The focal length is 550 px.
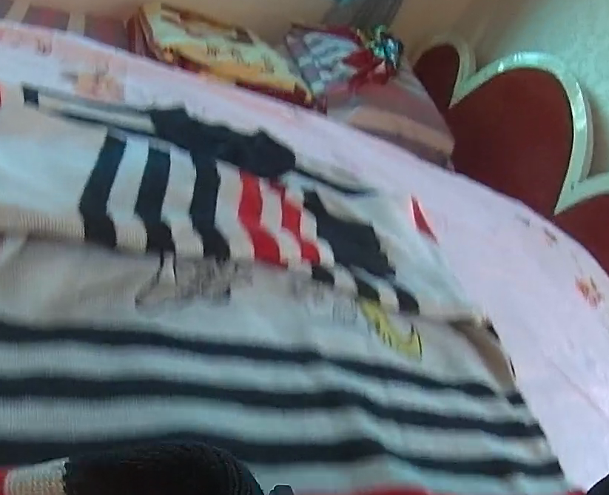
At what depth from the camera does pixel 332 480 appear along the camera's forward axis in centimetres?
25.9

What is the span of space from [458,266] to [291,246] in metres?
0.275

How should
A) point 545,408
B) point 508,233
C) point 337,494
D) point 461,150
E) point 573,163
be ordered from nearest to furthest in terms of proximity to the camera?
point 337,494 → point 545,408 → point 508,233 → point 573,163 → point 461,150

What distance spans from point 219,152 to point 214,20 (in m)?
1.528

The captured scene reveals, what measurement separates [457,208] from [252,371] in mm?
556

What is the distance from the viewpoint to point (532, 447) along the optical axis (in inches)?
15.09

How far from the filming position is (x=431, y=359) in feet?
1.345

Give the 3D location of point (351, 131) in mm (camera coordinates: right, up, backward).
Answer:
(70, 171, -797)

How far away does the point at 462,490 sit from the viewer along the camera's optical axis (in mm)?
307

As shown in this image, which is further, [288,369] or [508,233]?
[508,233]

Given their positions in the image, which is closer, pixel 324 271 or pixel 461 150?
pixel 324 271

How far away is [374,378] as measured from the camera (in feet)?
1.153

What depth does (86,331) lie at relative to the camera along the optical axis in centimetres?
25.7

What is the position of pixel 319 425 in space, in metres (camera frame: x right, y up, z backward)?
(0.009, -0.095, -0.285)

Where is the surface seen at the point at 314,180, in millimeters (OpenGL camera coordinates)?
(11, 68, -562)

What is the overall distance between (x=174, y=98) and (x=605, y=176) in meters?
1.332

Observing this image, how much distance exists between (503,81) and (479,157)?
301 millimetres

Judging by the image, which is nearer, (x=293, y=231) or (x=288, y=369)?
(x=288, y=369)

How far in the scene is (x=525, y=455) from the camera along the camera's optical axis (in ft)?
1.216

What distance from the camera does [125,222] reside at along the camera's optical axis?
30.8 centimetres

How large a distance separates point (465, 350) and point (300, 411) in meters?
0.208

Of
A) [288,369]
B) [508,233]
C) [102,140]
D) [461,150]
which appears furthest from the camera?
[461,150]

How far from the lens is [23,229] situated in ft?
0.900
